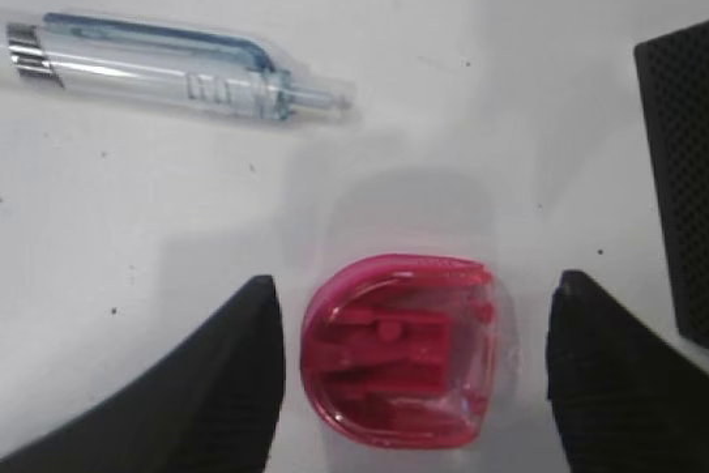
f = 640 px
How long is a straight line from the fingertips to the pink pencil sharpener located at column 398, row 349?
1.6 cm.
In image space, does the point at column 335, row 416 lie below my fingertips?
Yes.
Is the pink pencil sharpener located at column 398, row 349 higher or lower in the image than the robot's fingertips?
Lower.
